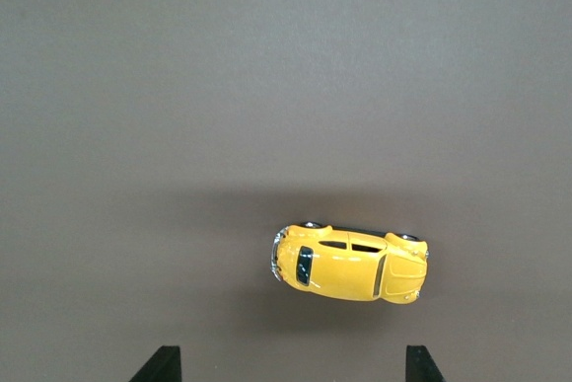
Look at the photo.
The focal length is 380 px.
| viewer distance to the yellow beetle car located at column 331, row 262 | 24.7cm |
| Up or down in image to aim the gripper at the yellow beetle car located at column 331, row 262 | up |
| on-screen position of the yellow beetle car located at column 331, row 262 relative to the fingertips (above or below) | above |
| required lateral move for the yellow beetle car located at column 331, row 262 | right |
